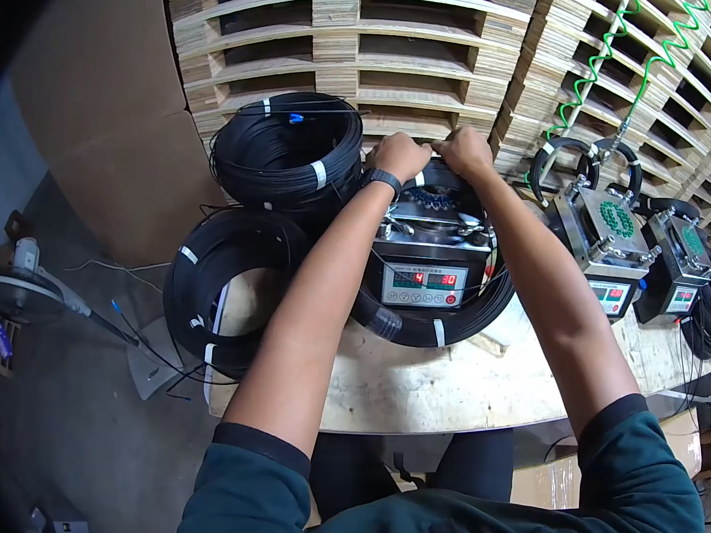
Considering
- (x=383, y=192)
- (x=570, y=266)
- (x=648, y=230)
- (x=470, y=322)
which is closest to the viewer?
(x=570, y=266)

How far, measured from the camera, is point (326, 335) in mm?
274

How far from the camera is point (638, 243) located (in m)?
0.443

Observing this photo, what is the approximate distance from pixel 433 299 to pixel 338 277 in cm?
30.7

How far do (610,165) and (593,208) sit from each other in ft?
2.149

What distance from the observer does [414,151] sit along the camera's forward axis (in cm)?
42.2

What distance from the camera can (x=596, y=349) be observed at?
20.2cm

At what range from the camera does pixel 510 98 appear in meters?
0.778

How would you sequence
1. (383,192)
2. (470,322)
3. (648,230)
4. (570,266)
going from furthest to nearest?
(648,230) → (470,322) → (383,192) → (570,266)

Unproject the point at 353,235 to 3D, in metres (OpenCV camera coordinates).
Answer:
(-0.002, -0.033, 0.321)

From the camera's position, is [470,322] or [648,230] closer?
[470,322]

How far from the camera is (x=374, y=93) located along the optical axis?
0.831 m

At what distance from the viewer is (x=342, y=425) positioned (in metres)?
0.547

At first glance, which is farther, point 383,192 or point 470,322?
point 470,322

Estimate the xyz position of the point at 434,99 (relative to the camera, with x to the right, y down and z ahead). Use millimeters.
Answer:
(223, -527, 815)

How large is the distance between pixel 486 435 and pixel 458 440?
0.227ft

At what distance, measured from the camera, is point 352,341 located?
64.4cm

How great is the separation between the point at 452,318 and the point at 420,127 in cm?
69.5

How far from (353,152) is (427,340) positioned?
1.311ft

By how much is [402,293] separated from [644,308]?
2.583 ft

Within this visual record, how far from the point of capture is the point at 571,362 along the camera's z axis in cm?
21.6

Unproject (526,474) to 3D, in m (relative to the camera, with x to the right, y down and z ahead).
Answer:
(0.430, 0.560, 0.563)
